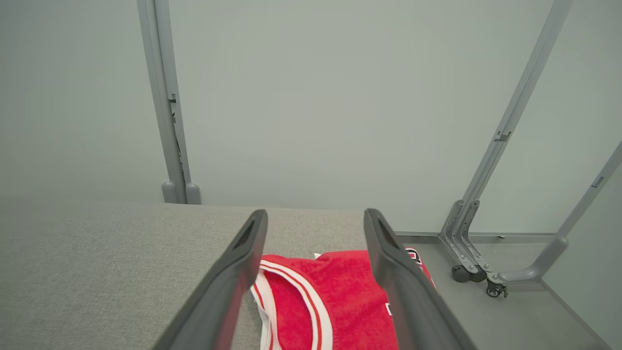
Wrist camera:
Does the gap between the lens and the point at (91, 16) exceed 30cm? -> Yes
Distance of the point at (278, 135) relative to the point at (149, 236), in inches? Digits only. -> 18.2
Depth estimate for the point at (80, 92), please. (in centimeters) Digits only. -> 59.7
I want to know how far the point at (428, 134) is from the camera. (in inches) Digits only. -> 30.2
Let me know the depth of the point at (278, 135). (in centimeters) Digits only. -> 72.0
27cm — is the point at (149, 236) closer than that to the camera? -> No
